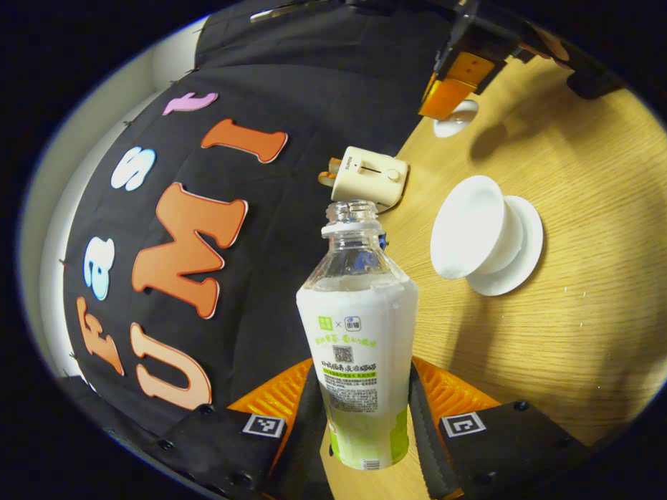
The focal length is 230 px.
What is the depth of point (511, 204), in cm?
16.8
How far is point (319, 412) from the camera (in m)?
0.10
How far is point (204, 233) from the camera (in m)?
0.54
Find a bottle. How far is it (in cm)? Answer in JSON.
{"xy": [356, 294], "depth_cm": 8.7}
